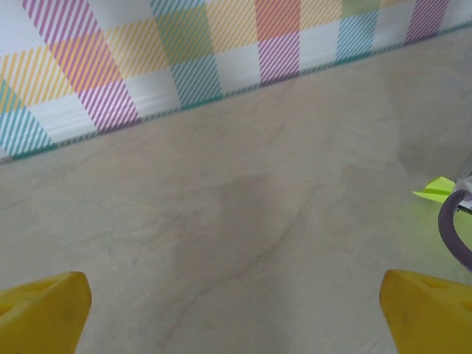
Prompt: Does the plane at 435,189 lie left or right of the jaws?
Response: right

Prompt: Distance the end effector must still advance to draw level with the plane at 435,189 (cm)? Roughly is fine. Number only.
Response: 24

